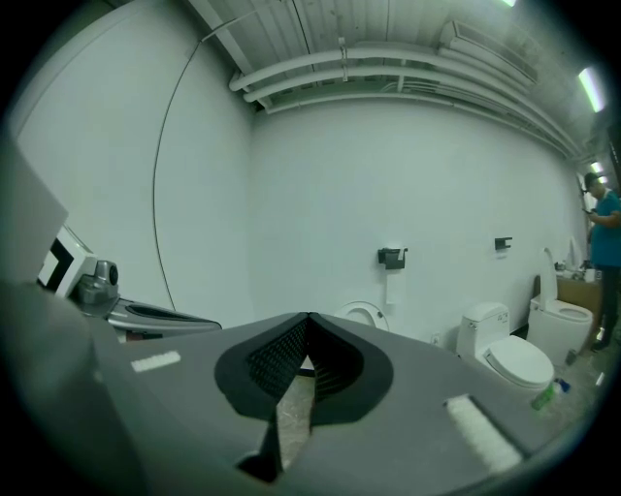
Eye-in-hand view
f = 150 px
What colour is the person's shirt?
Blue

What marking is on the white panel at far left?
It has a bold black angular shape on a white background.

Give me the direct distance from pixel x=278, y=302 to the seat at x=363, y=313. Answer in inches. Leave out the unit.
26.7

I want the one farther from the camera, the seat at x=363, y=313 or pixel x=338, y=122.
pixel x=338, y=122

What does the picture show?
A fisheye view past a dark gripper of a white-walled room with several toilets, wall-mounted paper holders, pipes overhead and a person standing at the right.

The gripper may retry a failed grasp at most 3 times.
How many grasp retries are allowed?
At most 3 retries

